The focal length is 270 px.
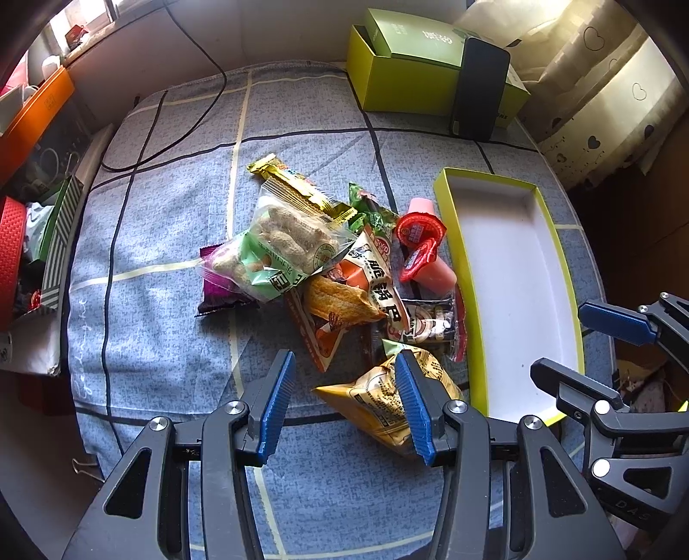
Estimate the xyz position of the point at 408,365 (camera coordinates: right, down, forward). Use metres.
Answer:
(0.027, 0.032, 0.105)

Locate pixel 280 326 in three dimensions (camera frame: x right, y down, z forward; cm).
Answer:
(-5.3, 3.2, 22.1)

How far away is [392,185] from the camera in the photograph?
0.899ft

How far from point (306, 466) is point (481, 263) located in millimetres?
262

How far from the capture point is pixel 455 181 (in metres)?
0.26

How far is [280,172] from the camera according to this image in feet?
0.78

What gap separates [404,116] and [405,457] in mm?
418

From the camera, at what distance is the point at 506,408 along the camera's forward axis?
0.699 ft

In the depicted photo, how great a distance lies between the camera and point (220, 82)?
0.31 meters

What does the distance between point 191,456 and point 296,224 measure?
0.502 ft

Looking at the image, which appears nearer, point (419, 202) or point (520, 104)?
point (419, 202)

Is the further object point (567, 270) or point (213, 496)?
point (567, 270)

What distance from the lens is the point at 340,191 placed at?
0.27m

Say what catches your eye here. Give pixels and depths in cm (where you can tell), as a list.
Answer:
- green box (401, 82): 26.5 cm
- dark wafer pack (426, 323): 21.1 cm
- black phone (478, 86): 24.7 cm
- orange bin (35, 112)
- peanut bag (280, 241): 17.3 cm
- empty yellow-green tray (520, 287): 25.1 cm

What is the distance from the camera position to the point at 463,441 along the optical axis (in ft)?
0.20

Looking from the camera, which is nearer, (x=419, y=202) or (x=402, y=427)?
(x=402, y=427)

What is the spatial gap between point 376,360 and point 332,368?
3.8 centimetres

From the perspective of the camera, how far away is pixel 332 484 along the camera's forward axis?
0.19 m
